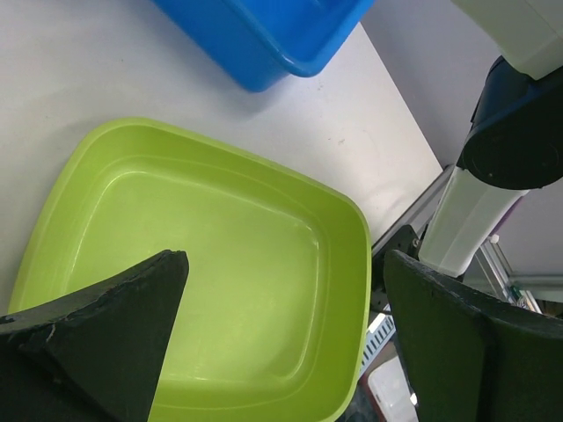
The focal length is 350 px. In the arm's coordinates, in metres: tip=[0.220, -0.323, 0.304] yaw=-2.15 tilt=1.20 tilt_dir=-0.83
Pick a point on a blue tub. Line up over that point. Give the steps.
Blue tub: pixel (262, 40)
Where the gripper would land: (152, 283)
Offset right in the image ≈ 0.062 m
Offset up in the image ≈ 0.252 m
Image right, in the arm's axes = (cos(yaw), sin(yaw)) = (cos(-2.15), sin(-2.15)) = (-0.547, -0.837)
Image up, in the arm's axes = (-sin(yaw), cos(yaw)) = (0.837, -0.547)
Move = offset right × image right + offset up × image up = 0.062 × (-0.547, -0.837) + 0.252 × (0.837, -0.547) = (0.177, -0.190) m
New position = tip + move = (0.220, -0.323) + (0.177, -0.190) = (0.397, -0.513) m
Distance to move = √(0.177² + (-0.190)²) = 0.260 m
Lined up to begin with (within 0.02 m)? 0.260 ≥ 0.02, so no
